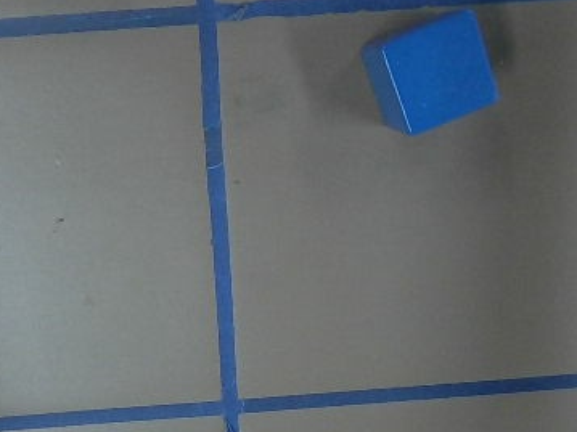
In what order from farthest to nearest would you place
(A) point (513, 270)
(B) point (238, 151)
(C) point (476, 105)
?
1. (A) point (513, 270)
2. (B) point (238, 151)
3. (C) point (476, 105)

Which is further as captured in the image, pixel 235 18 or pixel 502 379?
pixel 502 379

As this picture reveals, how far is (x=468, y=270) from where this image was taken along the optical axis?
0.472 metres

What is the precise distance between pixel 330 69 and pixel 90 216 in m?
0.162

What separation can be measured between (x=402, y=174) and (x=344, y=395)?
0.146m

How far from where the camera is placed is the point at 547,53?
1.474 feet

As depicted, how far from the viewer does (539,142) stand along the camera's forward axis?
460 millimetres

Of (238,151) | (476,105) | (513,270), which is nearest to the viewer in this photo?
(476,105)

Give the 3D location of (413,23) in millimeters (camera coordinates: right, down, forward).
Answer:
(69, -107, 436)

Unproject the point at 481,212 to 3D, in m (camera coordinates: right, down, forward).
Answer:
(0.116, -0.001, 0.465)

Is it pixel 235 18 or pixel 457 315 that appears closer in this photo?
pixel 235 18

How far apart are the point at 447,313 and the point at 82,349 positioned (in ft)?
0.752

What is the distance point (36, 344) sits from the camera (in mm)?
447

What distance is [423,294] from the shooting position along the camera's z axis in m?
0.471

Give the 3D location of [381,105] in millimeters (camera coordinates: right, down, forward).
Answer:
(52, -62, 433)

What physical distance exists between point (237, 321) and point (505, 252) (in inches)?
6.70

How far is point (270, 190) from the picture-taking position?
17.54 inches

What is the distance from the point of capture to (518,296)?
47.9 cm

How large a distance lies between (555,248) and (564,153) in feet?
0.190

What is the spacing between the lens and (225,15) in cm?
42.2

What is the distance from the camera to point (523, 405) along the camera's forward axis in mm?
496

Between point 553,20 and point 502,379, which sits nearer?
point 553,20

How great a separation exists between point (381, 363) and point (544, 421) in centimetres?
11.9
